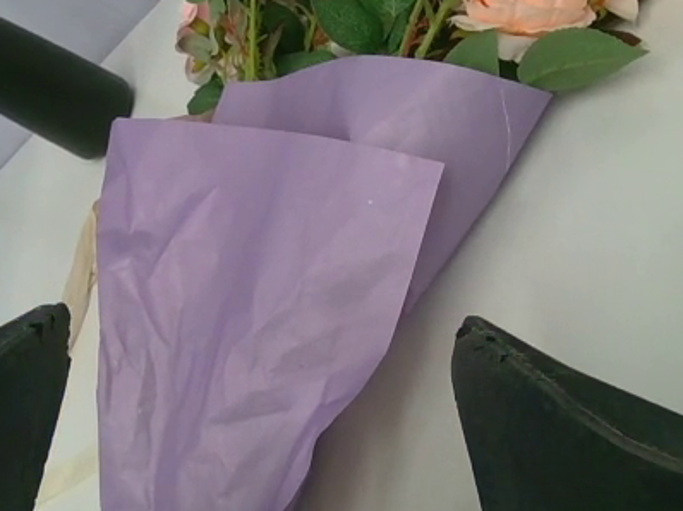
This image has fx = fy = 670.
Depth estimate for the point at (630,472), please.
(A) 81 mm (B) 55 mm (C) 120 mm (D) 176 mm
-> (A)
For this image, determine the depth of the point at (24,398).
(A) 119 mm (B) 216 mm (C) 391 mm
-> (A)
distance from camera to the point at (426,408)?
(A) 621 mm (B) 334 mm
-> (B)
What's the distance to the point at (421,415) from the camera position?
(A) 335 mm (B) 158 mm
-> (A)
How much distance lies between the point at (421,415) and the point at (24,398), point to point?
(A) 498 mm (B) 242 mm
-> (B)
